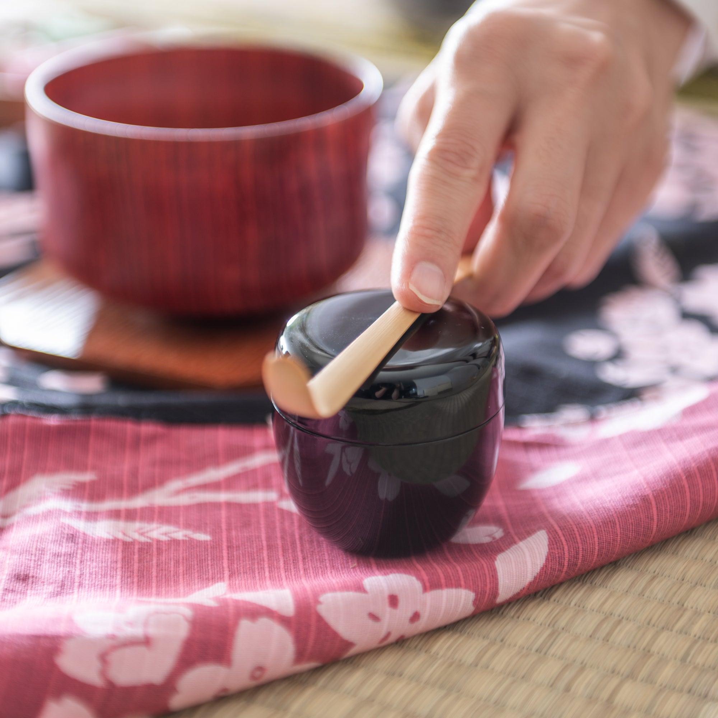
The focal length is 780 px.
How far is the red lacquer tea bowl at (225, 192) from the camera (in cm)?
44.3
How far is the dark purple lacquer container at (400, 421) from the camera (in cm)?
29.9
